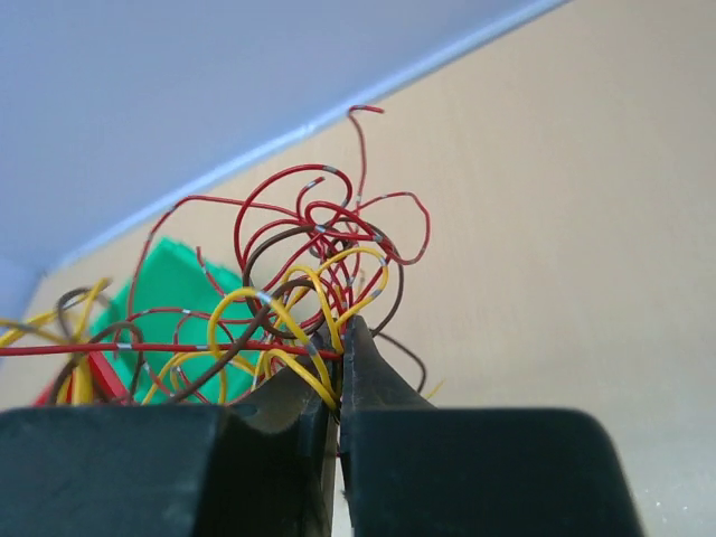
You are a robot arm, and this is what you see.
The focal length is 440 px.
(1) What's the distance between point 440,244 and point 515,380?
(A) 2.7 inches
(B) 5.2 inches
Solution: (B)
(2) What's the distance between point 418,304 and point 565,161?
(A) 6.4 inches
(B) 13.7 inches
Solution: (A)
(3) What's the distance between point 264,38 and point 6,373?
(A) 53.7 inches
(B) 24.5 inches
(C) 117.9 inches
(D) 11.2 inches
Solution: (B)
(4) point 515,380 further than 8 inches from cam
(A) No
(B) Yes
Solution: (B)
